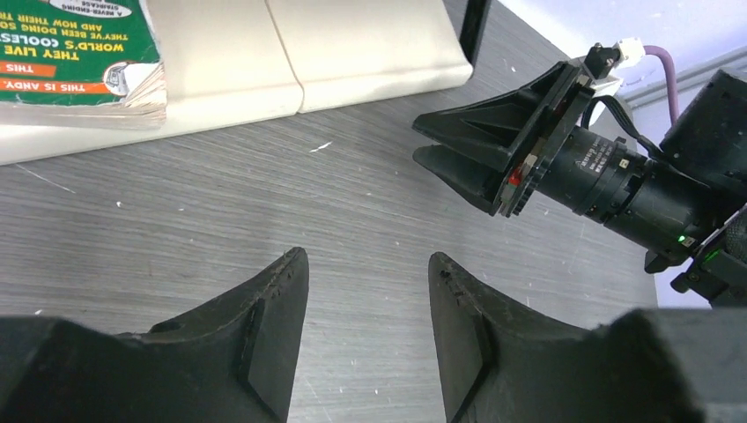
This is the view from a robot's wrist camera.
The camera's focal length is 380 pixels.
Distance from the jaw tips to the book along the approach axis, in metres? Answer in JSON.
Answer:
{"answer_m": 0.103}
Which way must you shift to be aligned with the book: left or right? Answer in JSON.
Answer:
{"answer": "left"}
